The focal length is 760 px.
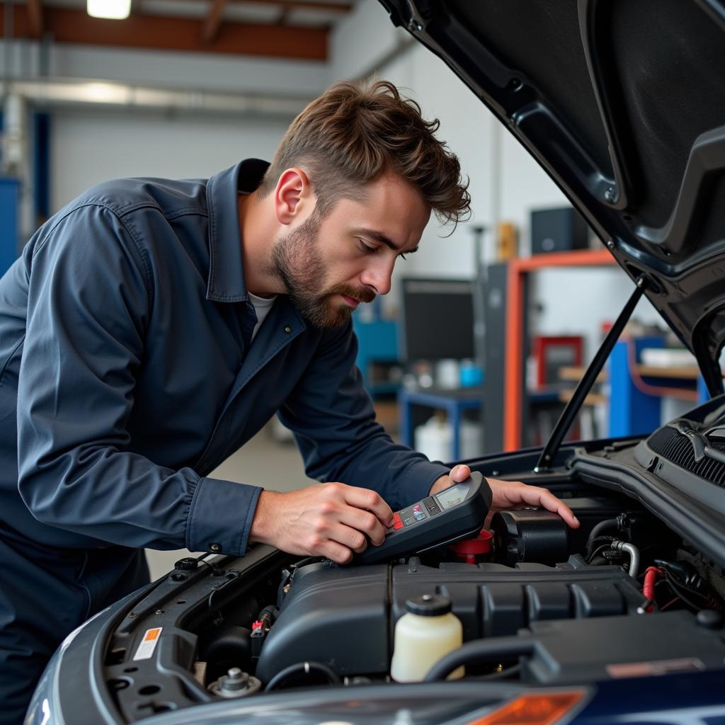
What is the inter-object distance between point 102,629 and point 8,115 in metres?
7.94

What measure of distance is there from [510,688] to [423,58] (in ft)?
22.7

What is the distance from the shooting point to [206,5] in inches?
310

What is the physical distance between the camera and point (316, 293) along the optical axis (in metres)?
1.32

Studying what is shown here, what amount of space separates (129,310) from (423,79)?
20.9ft

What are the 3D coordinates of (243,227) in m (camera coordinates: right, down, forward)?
(-0.22, -0.25, 1.40)

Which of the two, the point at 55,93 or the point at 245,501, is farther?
the point at 55,93

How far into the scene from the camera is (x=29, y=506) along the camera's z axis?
3.40 feet

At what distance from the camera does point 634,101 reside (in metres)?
1.09

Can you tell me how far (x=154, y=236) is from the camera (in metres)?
1.20

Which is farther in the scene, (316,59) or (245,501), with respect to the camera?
(316,59)

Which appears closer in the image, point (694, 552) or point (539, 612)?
point (539, 612)

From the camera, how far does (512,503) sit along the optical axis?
4.18 feet

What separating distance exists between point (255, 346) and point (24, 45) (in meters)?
8.24

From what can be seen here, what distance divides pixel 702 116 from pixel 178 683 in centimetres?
93

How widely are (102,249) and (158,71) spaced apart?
327 inches

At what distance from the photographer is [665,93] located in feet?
3.35

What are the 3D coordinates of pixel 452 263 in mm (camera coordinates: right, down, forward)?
(810, -893, 6797)

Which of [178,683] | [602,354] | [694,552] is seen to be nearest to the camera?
[178,683]

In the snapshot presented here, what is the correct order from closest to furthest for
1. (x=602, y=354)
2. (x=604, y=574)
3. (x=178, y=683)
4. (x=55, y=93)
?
(x=178, y=683), (x=604, y=574), (x=602, y=354), (x=55, y=93)

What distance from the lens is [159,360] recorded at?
3.91ft

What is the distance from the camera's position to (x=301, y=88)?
8.94m

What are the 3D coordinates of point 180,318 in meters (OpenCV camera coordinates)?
(-0.30, -0.07, 1.24)
